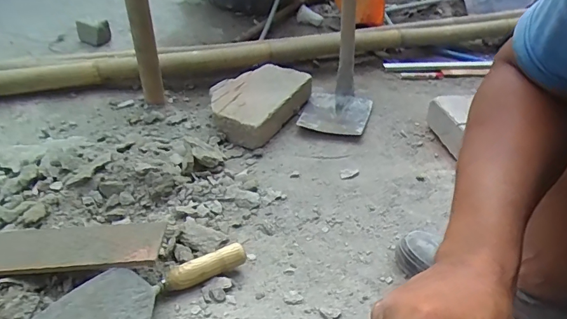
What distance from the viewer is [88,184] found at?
0.788 meters

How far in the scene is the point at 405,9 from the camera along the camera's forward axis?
6.189ft

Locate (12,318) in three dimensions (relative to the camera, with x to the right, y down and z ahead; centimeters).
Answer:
(-34.5, 20.2, 55.2)

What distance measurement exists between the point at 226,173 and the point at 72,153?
30.8cm

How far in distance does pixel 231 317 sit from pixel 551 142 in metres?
0.444

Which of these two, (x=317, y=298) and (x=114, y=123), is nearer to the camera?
(x=317, y=298)

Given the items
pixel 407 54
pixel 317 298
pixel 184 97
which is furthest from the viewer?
pixel 407 54

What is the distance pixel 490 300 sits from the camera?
264mm

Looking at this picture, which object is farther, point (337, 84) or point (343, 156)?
point (337, 84)

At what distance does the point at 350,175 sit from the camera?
36.74 inches

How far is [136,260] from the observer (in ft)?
1.918

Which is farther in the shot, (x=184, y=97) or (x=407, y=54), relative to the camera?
(x=407, y=54)

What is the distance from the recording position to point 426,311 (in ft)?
0.799

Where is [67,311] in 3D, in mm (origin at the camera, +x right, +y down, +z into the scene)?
(-277, 195, 555)

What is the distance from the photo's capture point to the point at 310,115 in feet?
3.752

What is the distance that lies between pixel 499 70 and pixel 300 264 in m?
0.438

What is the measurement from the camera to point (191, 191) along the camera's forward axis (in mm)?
824

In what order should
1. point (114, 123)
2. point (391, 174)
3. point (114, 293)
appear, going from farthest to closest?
point (114, 123)
point (391, 174)
point (114, 293)

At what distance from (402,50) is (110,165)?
44.30 inches

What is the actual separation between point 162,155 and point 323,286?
1.425 ft

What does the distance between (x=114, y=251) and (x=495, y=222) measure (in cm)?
47.9

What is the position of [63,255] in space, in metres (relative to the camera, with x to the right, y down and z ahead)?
(-0.300, 0.131, 0.591)

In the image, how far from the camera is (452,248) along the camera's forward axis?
1.019 ft
